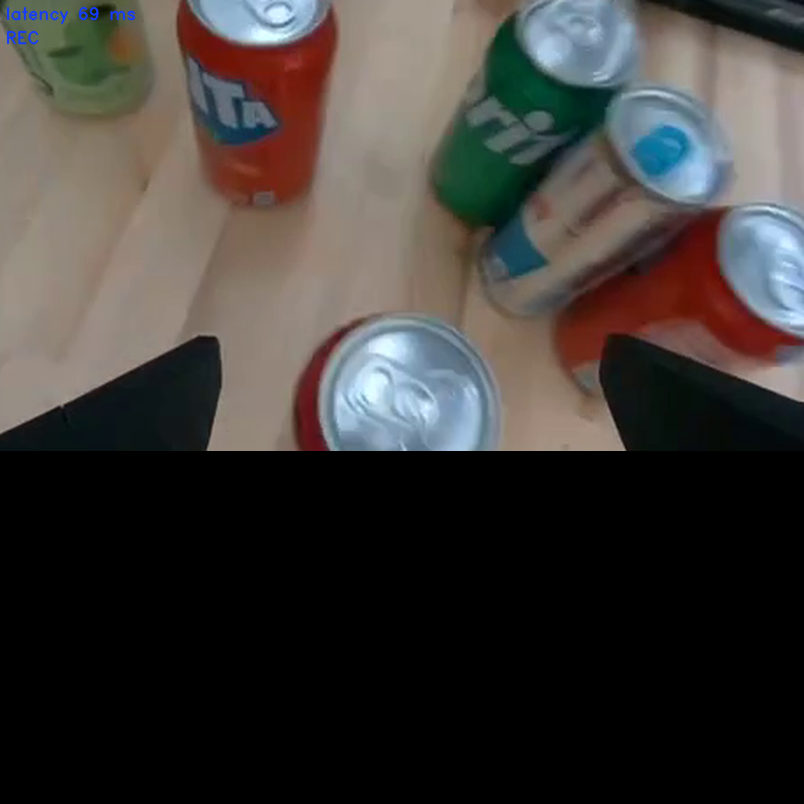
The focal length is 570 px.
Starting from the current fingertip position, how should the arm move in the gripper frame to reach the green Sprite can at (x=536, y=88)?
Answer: right: 0.059 m / up: 0.039 m / forward: 0.146 m
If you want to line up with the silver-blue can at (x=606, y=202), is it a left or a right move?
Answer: right
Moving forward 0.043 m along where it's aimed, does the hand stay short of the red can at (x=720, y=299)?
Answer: yes
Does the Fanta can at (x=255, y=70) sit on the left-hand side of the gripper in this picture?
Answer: yes
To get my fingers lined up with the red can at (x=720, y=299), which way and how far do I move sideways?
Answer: right: 0.119 m
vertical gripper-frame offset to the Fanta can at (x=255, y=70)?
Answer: up: 0.047 m
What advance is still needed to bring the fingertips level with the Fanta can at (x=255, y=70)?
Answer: 0.129 m
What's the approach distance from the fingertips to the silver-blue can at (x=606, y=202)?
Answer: 0.115 m
